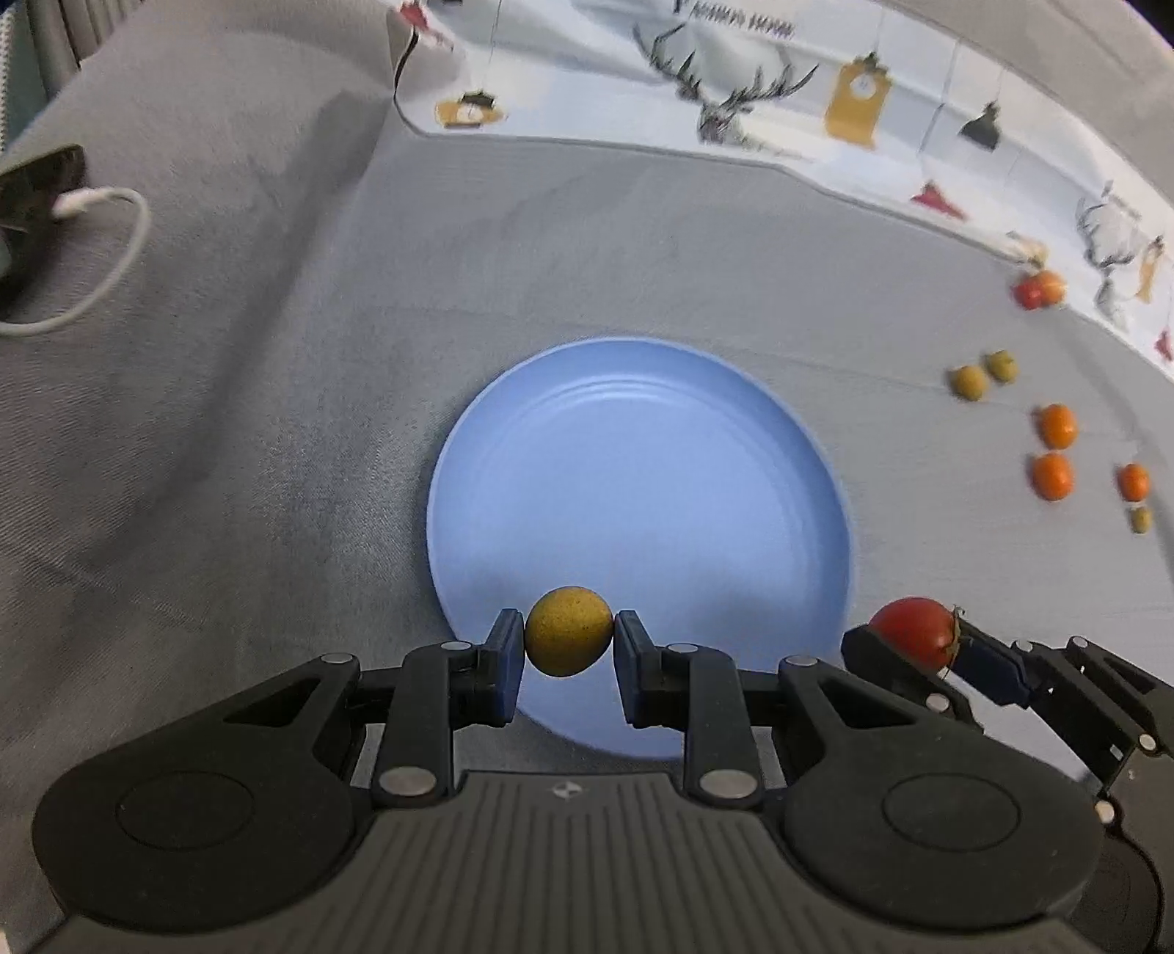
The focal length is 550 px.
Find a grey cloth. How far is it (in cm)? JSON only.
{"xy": [221, 448], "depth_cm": 21.3}
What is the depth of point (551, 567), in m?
0.23
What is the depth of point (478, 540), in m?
0.23
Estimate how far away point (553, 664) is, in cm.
13.5
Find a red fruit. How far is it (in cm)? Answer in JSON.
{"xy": [919, 627], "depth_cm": 14.5}
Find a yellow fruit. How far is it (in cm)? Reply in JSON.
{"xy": [569, 627], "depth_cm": 13.4}
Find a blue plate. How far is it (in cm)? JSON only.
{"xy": [637, 472], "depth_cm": 25.6}
